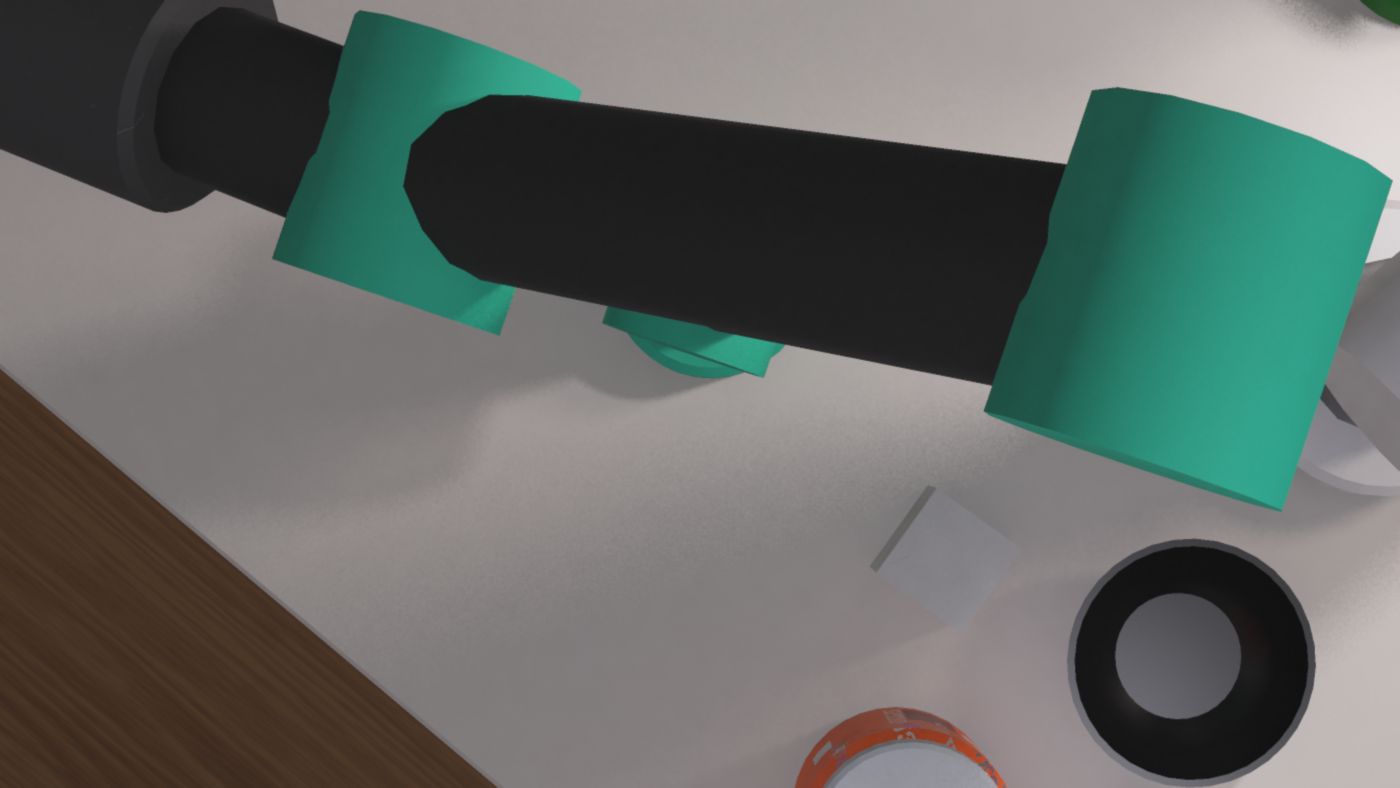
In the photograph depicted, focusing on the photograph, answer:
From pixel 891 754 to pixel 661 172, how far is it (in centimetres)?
44.4

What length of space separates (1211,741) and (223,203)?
18.28 inches

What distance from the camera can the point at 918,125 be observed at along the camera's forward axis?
3.565 ft

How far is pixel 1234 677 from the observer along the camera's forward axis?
1.082 m

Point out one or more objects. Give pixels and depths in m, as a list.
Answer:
- bowl (1191,663): 1.082 m

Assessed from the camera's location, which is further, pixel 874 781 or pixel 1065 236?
pixel 874 781

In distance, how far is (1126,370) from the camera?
1.624 feet

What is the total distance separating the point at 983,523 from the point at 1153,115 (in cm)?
55.4

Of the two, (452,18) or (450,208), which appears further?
(452,18)

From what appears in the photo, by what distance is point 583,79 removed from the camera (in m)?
1.087

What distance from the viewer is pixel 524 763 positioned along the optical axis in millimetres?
1085

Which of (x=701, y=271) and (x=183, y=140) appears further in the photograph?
(x=183, y=140)

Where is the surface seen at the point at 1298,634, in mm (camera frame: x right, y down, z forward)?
(242, 97, 1057)

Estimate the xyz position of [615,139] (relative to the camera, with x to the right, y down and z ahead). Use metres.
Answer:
(-0.020, -0.060, 0.612)

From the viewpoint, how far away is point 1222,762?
1.061 meters

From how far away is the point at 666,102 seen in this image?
108.7 centimetres

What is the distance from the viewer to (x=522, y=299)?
1086 millimetres

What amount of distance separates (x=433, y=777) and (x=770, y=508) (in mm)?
867
